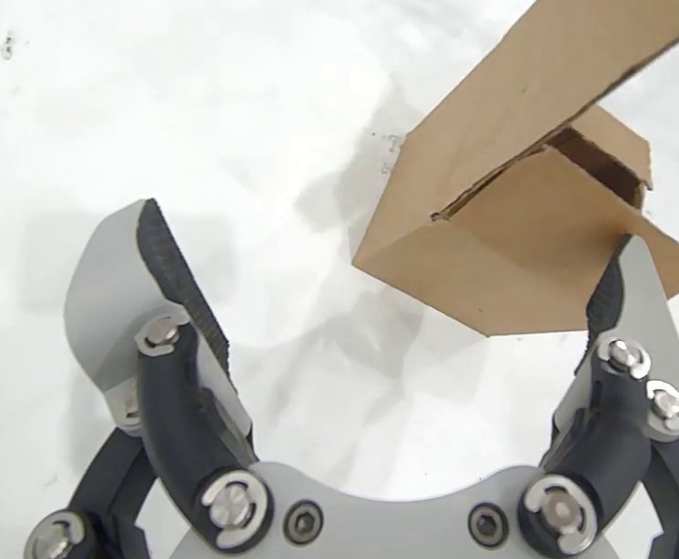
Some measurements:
What's the depth of the spot at pixel 346,43 in this frame in centimetres? No need to be exact. Leave out the unit.

22

Please report how much more distance separates the camera from the spot at pixel 233,105 than from the spot at pixel 519,276. Report lengths in centimetres. No need to be exact. Leave out the unit.

5

Give the 3D distance separating the carton at 519,266 and the spot at pixel 152,89. Report lengths in centimetres. No need to be exact. Leave out the unit.

16

How far off is the carton at 519,266 from whoever took this picture in centimetres? No need to be exact. Leave out the unit.

14

Which one is more in the foreground, the spot at pixel 21,415 or the spot at pixel 152,89?

spot at pixel 21,415

If you stretched a string from the spot at pixel 143,29 straight to the spot at pixel 21,415, how long would it be in centimetres? No need to be exact. Leave out the unit.

16

